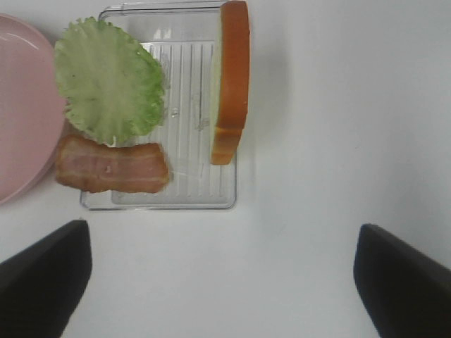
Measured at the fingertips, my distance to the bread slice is 0.13 m.
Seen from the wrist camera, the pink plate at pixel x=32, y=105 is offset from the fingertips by 0.19 m to the left.
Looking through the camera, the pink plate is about 0.36 m away.
